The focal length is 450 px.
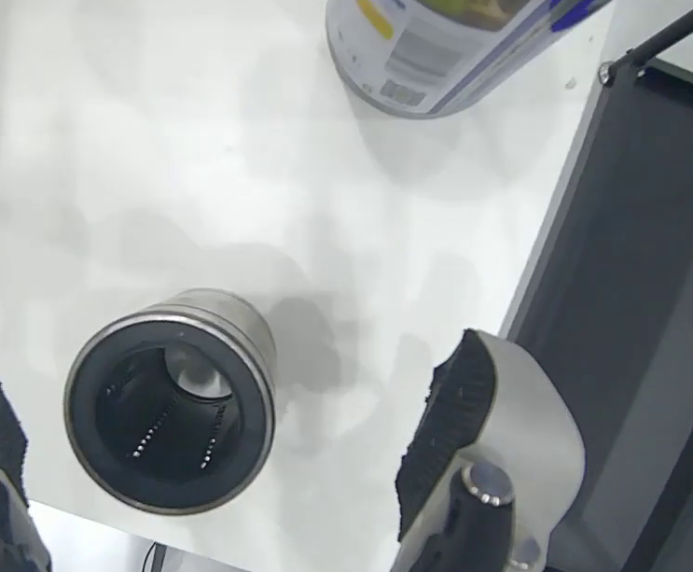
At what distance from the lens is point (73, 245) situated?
0.15m

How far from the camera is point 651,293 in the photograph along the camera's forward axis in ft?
2.51

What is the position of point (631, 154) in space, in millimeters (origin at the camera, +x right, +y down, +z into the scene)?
(404, -188, 751)

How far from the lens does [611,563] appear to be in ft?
2.58

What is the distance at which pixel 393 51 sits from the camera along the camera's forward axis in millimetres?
126

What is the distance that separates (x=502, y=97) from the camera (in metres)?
0.17

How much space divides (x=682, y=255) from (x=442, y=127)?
75.4 cm

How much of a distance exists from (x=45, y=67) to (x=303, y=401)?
0.514ft

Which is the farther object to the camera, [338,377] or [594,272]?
[594,272]

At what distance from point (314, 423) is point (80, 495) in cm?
10.7

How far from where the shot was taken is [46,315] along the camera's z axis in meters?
0.15

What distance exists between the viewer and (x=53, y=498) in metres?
0.16

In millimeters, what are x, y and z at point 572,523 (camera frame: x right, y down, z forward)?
(370, 389, 774)

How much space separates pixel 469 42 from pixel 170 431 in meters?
0.13

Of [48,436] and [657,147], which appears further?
[657,147]

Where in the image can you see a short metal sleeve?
(171, 401)

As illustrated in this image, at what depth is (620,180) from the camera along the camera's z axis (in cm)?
75.2

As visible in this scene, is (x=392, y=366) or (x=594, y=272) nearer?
(x=392, y=366)
